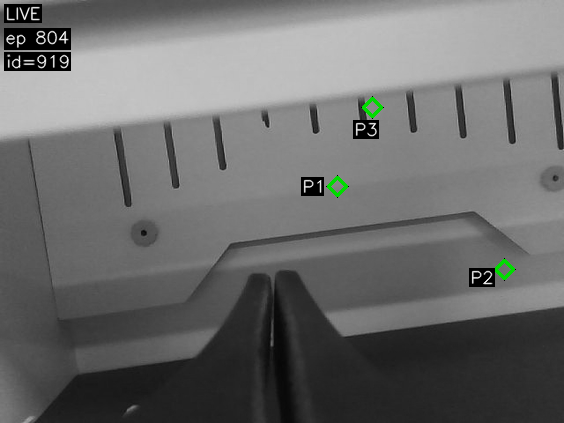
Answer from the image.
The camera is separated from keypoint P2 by 928 millimeters.
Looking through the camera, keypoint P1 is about 883 millimeters away.
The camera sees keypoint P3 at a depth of 870 millimeters.
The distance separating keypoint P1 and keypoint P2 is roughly 405 millimeters.
